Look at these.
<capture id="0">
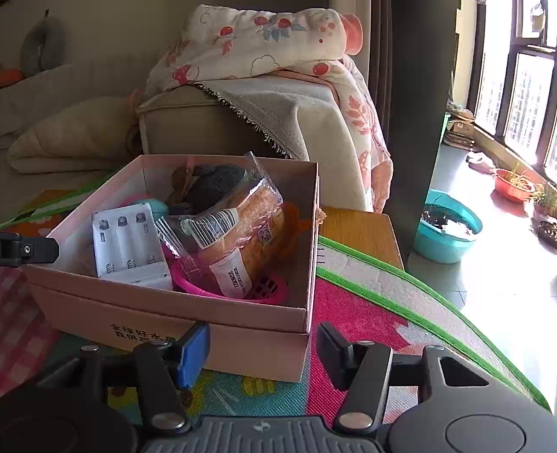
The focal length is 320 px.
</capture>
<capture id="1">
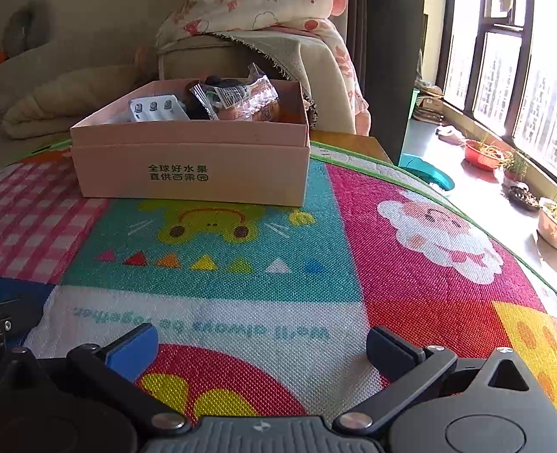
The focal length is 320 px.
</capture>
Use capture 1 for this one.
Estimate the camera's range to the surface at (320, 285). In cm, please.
~18.2 cm
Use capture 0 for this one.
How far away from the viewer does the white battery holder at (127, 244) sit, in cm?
~20.4 cm
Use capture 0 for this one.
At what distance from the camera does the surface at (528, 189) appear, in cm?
~166.1 cm
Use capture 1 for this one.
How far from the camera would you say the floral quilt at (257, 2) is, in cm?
~41.5 cm
